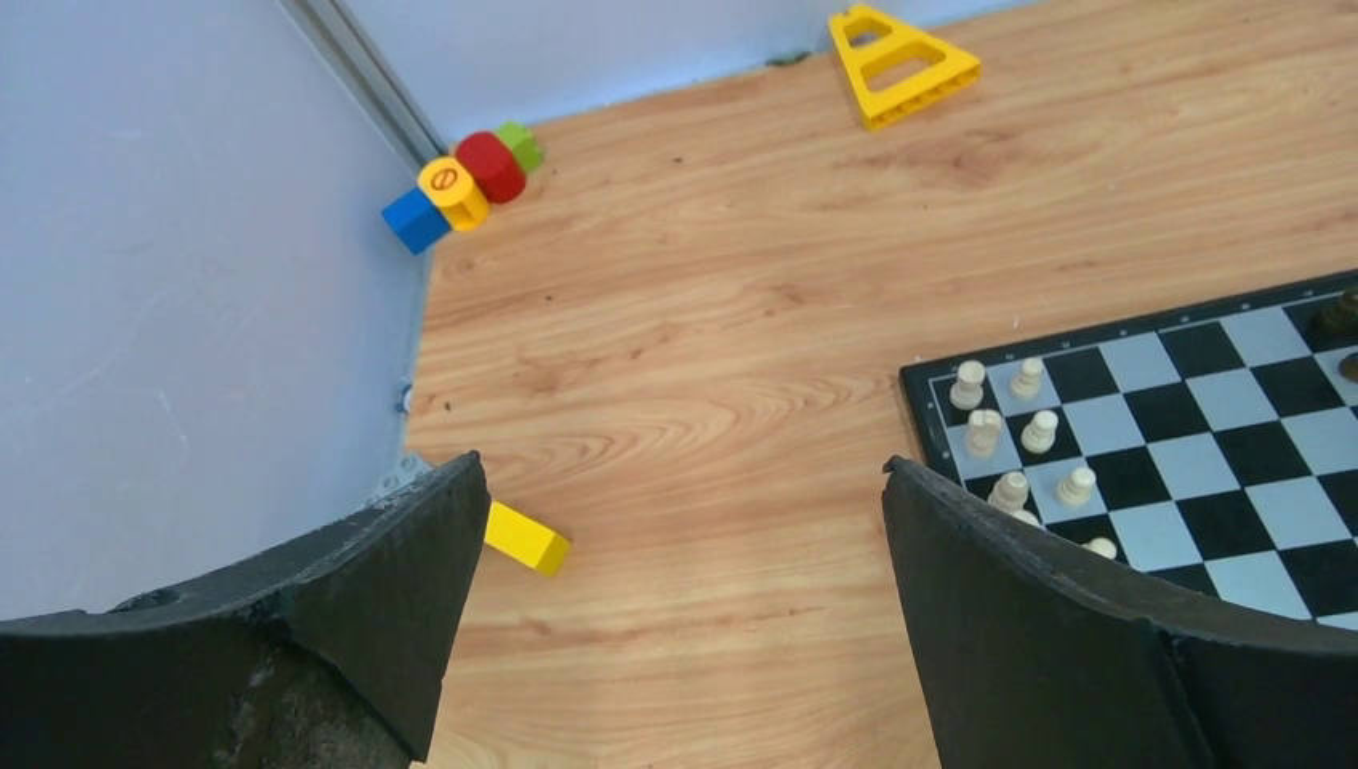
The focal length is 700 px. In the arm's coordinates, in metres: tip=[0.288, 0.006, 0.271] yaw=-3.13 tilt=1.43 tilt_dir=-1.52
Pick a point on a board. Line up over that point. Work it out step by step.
Board: pixel (1200, 396)
Where the gripper would land: (814, 667)
Error right in the picture ~ 0.218 m
Error up in the picture ~ 0.125 m
Picture right, in the arm's axes = (cos(yaw), sin(yaw)) = (cos(-3.13), sin(-3.13)) = (-1.000, -0.012)
Picture up, in the arm's axes = (-sin(yaw), cos(yaw)) = (0.012, -1.000)
Move = error right * picture right + error up * picture up = 0.218 * (-1.000, -0.012) + 0.125 * (0.012, -1.000) = (-0.216, -0.128) m
Goal = tip + move = (0.288, 0.006) + (-0.216, -0.128) = (0.072, -0.122) m
Length of the move = sqrt((-0.216)**2 + (-0.128)**2) = 0.251 m
Lined up before the move (within 0.02 m)? 0.251 >= 0.02, so no
